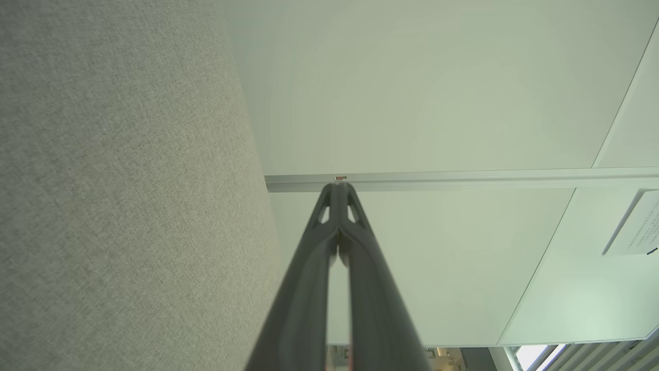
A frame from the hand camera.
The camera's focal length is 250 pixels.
Input: How far would I have to move to get from pixel (236,250) to pixel (57,226) in a straight line (centimeters)? Digits only.
Output: 20.5
Input: camera distance: pixel (608,55) less than pixel (233,178)? Return a boolean.
Output: false
Input: What's the depth to pixel (236,250) (centimeters)? Digits only.
Output: 31.7
Input: Along the optical axis, what's the offset from pixel (132,85) to pixel (515,27) (centimeters)? Digits only.
Output: 35.8
Input: Am I right that pixel (57,226) is closer to the camera than pixel (542,108), or not? Return a boolean.
Output: true
Input: Calculate the distance from pixel (233,178) to pixel (515,27). Give it in centimeters. Digits only.
Output: 65.6
